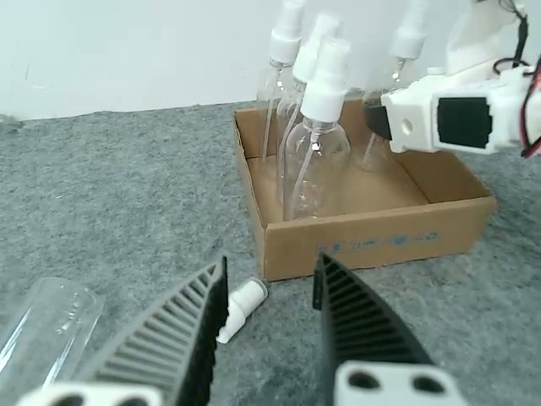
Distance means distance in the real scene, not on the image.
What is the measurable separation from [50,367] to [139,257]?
3.60 inches

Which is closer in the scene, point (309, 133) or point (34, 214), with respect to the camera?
point (309, 133)

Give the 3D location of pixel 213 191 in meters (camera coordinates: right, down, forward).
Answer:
(-0.051, -0.012, 0.350)

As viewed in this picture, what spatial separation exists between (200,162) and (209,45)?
0.143m

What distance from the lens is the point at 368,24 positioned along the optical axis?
438mm

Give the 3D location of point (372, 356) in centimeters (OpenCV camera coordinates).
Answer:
(2.2, 3.3, 8.3)

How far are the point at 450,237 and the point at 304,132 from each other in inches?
4.96

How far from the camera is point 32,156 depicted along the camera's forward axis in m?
0.395

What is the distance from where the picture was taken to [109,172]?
37.3 centimetres

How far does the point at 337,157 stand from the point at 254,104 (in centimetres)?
25.5

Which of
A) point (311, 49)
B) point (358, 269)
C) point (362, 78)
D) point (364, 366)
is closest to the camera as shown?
point (364, 366)

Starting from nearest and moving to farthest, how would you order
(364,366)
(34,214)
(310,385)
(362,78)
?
(364,366)
(310,385)
(34,214)
(362,78)

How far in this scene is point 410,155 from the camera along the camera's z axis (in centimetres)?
35.4

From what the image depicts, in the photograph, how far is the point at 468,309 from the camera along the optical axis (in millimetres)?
251

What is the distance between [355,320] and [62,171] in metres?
0.366

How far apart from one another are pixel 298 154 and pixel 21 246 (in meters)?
0.235

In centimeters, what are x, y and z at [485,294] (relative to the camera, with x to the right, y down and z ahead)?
(14.7, 6.1, 25.9)

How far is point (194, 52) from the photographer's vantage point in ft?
1.414

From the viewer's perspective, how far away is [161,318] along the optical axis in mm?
97

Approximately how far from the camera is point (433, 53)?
474mm

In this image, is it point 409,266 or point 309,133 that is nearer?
point 309,133

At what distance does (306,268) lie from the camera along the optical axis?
0.264 m

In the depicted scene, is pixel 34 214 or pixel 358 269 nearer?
pixel 358 269
